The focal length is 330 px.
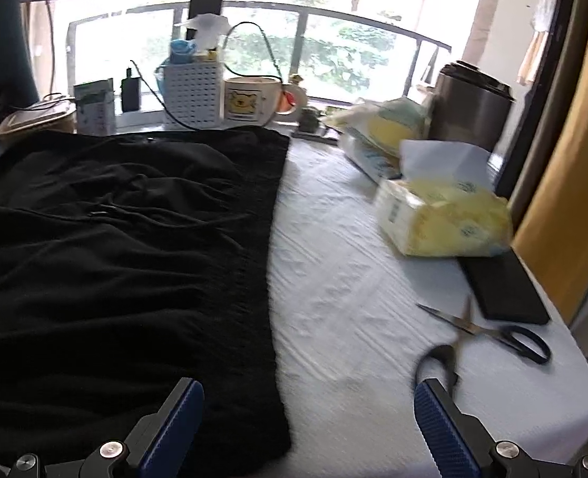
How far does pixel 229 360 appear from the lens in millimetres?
161

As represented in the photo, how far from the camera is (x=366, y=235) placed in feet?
0.990

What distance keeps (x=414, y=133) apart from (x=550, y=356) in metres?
0.275

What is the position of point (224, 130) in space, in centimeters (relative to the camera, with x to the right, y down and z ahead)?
(-9.3, -14.7, 41.7)

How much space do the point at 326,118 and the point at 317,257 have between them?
228mm

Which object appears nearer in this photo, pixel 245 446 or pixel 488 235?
pixel 245 446

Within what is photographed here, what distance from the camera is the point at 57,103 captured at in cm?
49.9

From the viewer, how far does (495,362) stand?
19.1cm

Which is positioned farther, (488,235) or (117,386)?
(488,235)

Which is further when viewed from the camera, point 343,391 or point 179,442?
point 343,391

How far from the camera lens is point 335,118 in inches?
15.71

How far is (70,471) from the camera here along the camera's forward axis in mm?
52

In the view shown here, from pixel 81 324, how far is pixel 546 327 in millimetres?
366

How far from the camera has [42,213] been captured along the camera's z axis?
0.887 ft

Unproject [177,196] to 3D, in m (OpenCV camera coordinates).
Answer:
(-0.107, -0.042, 0.289)

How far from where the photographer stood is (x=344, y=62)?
1.950m

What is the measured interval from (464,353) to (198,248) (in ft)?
0.681

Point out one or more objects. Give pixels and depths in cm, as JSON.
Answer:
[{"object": "flat black phone", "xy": [505, 284], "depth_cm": 25.4}, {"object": "bench", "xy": [354, 274], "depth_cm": 25.4}, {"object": "yellow tissue pack", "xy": [444, 218], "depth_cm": 24.9}]
